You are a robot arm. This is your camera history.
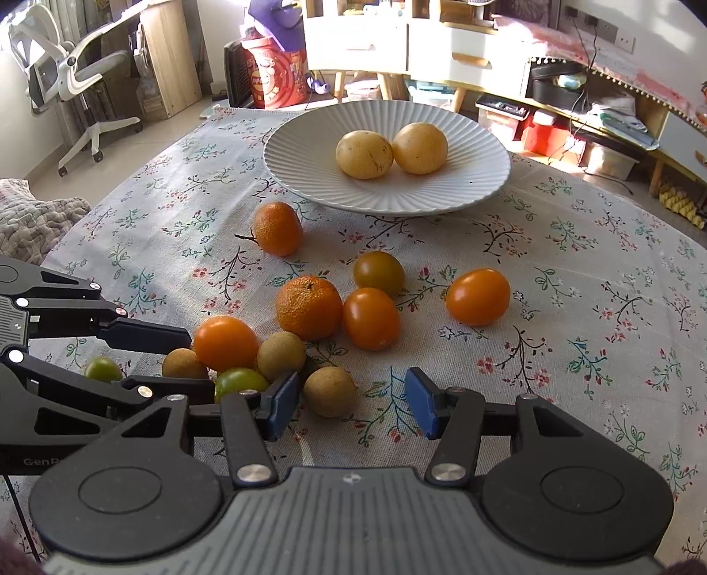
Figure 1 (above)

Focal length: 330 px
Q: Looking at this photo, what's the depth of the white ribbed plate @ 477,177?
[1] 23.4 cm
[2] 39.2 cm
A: 1
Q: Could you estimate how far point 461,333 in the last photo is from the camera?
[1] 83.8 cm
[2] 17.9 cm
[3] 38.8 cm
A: 2
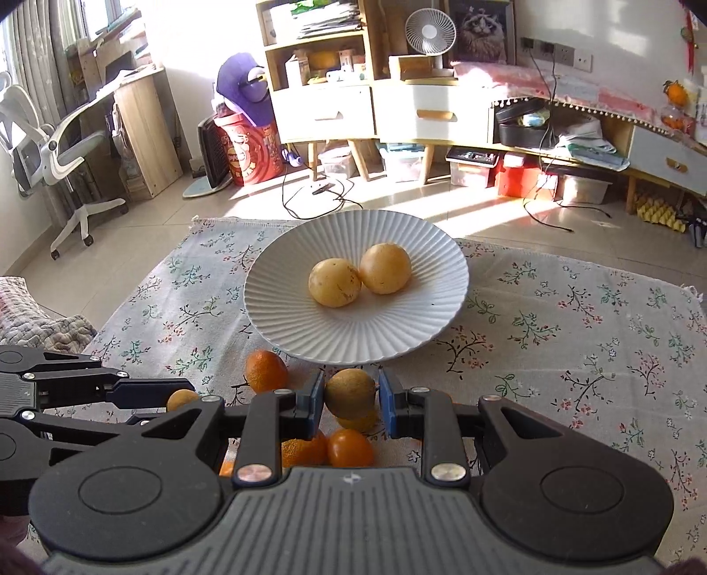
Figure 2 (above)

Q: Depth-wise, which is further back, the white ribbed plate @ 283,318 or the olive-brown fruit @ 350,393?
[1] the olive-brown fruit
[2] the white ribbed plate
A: 2
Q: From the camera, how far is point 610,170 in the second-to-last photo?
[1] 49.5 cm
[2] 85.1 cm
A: 2
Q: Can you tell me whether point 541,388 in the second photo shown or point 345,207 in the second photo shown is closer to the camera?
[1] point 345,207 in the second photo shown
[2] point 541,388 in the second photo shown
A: 2
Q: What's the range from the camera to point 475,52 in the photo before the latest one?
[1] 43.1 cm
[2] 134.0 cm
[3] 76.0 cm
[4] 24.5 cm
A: 3
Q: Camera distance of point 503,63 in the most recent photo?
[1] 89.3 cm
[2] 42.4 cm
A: 1
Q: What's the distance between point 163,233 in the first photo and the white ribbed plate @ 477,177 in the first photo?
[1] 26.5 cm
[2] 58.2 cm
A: 1
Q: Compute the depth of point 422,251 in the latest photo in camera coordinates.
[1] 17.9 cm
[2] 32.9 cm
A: 2
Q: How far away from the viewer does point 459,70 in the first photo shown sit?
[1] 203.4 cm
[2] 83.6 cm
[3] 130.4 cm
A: 2
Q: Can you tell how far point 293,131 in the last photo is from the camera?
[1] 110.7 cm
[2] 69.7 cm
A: 1
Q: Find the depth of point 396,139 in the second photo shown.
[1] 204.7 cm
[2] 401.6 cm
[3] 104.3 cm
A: 3
